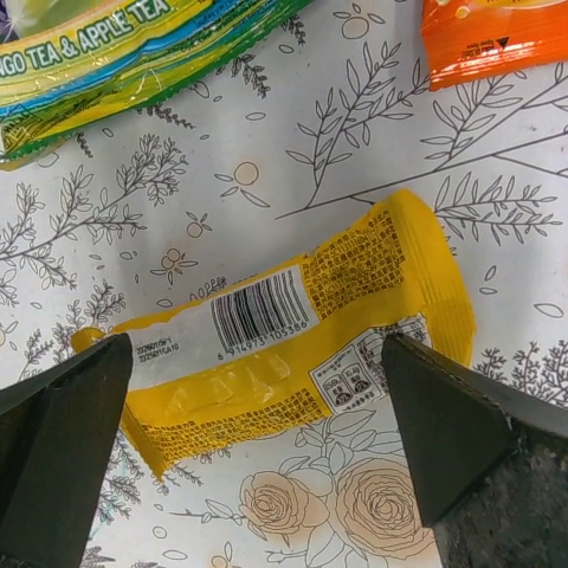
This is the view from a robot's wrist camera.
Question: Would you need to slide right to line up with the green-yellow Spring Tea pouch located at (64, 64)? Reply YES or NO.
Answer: NO.

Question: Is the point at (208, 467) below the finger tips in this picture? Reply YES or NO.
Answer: YES.

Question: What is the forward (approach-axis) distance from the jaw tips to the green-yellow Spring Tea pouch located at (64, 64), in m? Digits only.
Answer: 0.058

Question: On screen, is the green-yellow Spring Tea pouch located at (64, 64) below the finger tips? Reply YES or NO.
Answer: NO.

